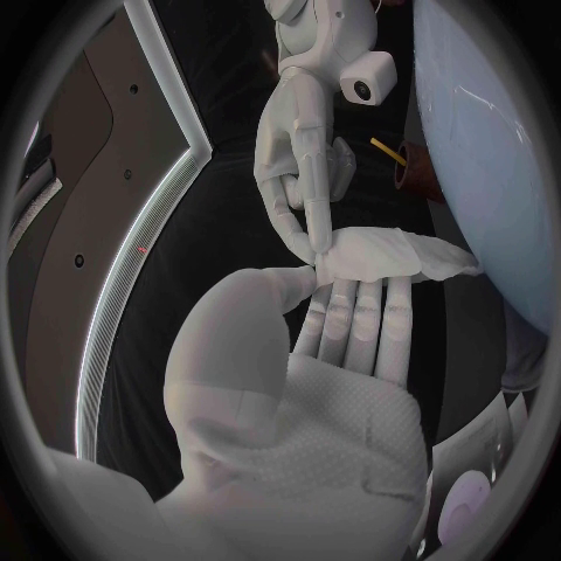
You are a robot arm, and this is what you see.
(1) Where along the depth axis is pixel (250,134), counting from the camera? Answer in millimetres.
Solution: ~1069 millimetres
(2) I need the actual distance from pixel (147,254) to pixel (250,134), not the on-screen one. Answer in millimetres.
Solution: ~1143 millimetres
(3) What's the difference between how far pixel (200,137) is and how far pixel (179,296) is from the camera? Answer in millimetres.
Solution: ~306 millimetres
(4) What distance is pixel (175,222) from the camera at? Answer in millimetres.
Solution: ~1082 millimetres
